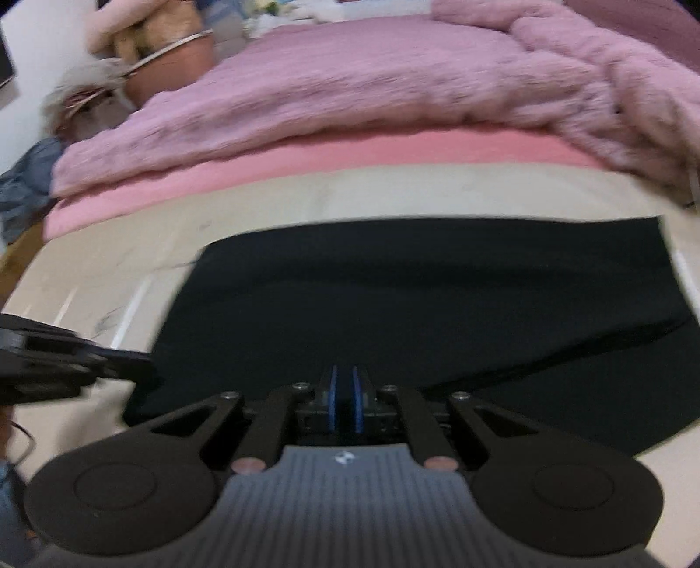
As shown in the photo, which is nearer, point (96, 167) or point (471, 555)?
point (471, 555)

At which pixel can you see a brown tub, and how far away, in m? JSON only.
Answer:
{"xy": [175, 66], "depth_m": 1.371}

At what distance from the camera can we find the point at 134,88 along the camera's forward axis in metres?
1.442

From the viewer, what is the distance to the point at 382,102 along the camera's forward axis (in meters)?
0.394

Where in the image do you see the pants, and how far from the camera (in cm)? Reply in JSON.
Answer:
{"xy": [429, 306], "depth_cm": 22.2}

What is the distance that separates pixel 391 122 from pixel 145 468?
47.0 cm

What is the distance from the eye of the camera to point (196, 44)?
1.381 metres

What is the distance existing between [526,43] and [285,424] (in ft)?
3.455

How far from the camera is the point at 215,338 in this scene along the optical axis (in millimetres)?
246

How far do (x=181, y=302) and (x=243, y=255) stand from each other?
0.239 feet

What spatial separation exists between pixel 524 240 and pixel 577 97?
30.1 cm

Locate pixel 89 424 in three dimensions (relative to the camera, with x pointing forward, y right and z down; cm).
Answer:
(22.6, -25.0, 12.9)

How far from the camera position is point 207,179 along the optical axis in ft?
1.554

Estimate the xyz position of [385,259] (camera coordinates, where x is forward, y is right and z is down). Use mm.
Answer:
(247, 30, -25)

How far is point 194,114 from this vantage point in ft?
1.469

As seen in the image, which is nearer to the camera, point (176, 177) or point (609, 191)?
point (609, 191)

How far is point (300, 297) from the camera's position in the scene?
251 mm

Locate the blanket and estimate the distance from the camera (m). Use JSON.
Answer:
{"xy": [394, 83], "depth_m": 0.385}

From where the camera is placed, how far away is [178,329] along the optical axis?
258 millimetres

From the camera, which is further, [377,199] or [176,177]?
[176,177]
